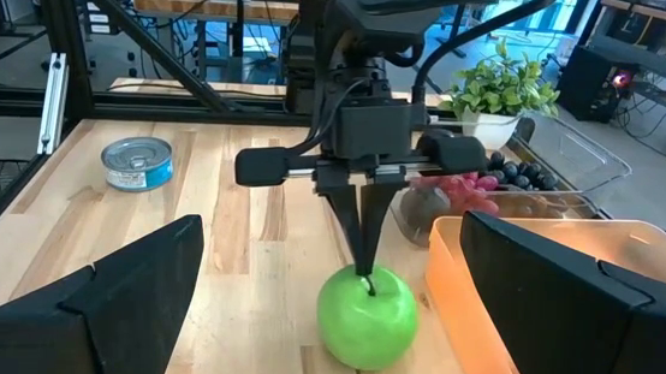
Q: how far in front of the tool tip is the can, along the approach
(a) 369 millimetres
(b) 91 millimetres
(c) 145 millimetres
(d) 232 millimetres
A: (a) 369 millimetres
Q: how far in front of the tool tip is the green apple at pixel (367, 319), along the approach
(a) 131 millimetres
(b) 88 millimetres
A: (a) 131 millimetres
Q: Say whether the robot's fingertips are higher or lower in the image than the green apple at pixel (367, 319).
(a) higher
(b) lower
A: (a) higher
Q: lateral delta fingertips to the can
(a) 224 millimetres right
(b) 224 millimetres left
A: (b) 224 millimetres left
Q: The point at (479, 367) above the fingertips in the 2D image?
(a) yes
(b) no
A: (b) no
